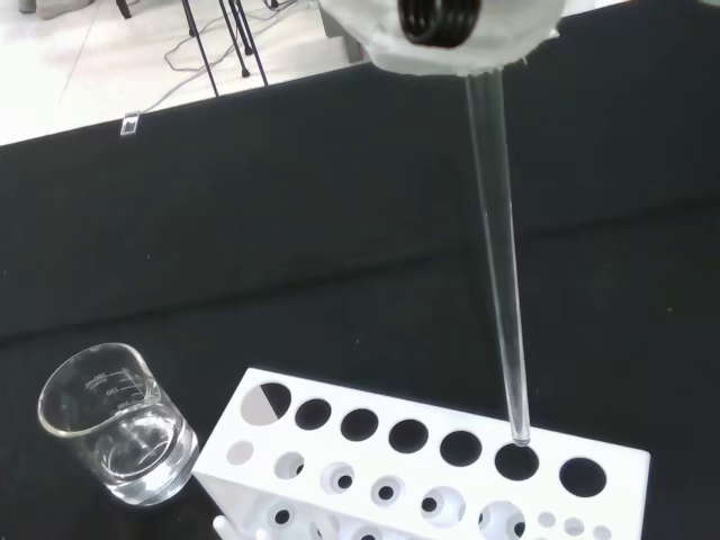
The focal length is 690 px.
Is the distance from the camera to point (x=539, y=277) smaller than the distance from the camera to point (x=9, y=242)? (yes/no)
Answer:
Yes
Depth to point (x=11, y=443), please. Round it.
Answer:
53 cm
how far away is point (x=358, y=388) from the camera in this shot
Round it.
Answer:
51 cm
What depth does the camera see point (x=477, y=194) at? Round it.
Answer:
63 cm
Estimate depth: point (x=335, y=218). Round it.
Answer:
64 cm
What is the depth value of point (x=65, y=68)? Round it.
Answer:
280 cm
